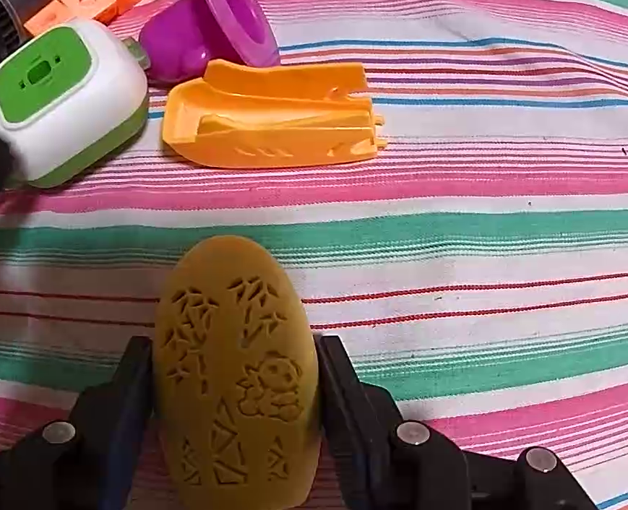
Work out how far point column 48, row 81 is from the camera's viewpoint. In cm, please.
Somewhere near 11.2 centimetres.
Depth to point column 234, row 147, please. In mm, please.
The depth is 131 millimetres.
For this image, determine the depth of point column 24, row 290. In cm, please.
Estimated at 13.0 centimetres.
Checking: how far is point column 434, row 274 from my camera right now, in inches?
5.3 inches, roughly.
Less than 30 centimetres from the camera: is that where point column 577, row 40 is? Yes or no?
yes
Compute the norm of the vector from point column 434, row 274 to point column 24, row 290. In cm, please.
About 13.7 centimetres.
